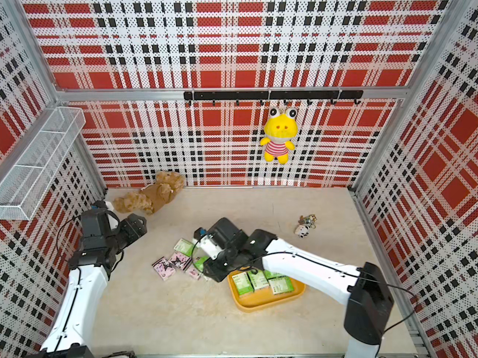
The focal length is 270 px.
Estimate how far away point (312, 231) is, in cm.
109.9
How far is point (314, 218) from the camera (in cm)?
111.4
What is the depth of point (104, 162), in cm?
118.2
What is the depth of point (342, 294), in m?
0.47
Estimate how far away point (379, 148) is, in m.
1.07
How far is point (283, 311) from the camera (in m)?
0.87
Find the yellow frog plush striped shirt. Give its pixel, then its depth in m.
(281, 127), 0.925 m
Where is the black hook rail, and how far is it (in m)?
(309, 95), 0.905 m
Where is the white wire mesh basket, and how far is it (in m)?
(16, 197), 0.694 m
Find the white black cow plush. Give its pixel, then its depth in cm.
(302, 231), 106.1 cm
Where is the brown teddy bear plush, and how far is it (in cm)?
(149, 198), 107.4 cm
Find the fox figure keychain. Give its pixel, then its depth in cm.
(310, 220), 110.3 cm
